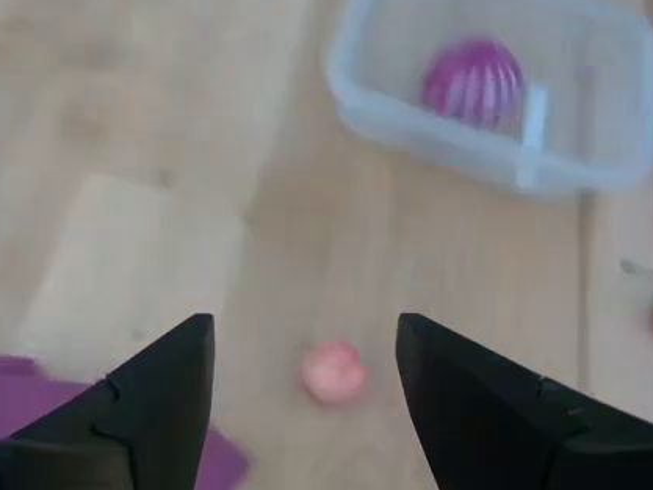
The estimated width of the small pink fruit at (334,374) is 32 millimetres.
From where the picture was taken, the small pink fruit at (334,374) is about 251 millimetres away.
